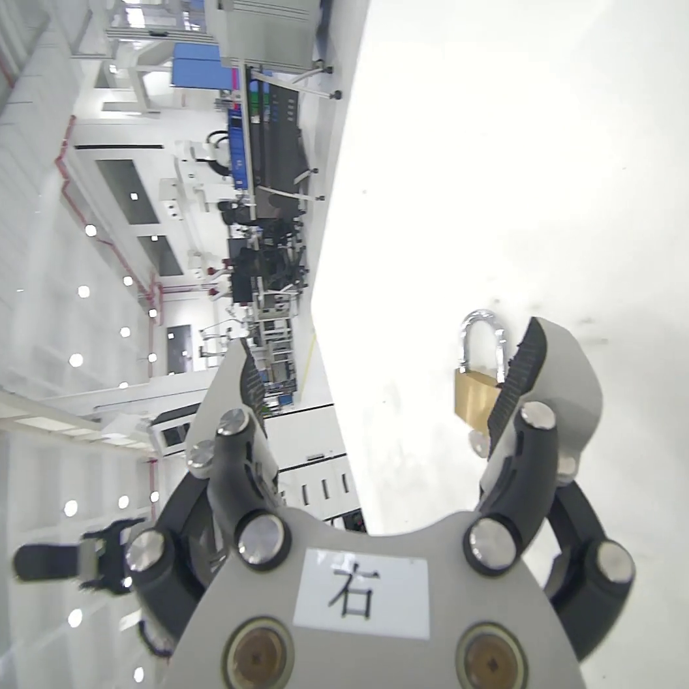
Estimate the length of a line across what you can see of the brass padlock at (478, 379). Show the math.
Physical size: about 7.6 cm
Opposite edges: (472, 428), (488, 310)
Apparent size = sqrt((488 - 472)^2 + (428 - 310)^2) = 119 px
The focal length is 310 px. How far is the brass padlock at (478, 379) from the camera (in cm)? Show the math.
Distance from the camera = focal length * physical size / apparent size = 310 * 7.6 / 119 = 19.8 cm
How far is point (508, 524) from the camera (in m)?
0.06
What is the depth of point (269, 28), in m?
2.31
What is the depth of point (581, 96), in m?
0.12
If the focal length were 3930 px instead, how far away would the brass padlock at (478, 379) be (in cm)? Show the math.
Distance from the camera = focal length * physical size / apparent size = 3930 * 7.6 / 119 = 251.0 cm
